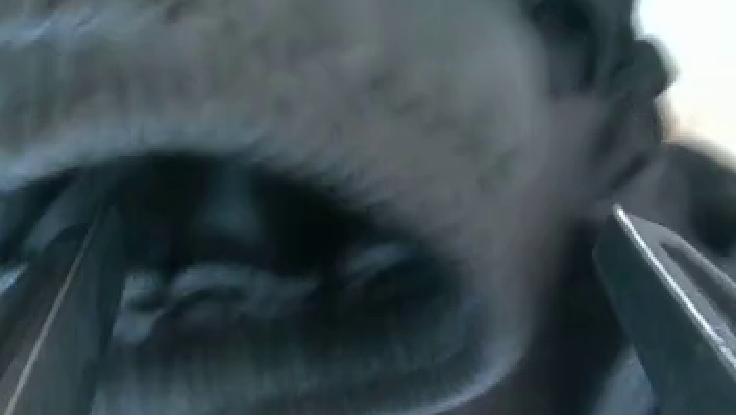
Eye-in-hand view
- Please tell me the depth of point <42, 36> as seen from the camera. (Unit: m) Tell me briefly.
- Point <42, 36> sits about 0.090 meters away.
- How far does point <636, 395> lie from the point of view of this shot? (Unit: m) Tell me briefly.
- Somewhere near 0.154 meters.
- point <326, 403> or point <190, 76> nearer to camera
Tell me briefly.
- Point <190, 76>.
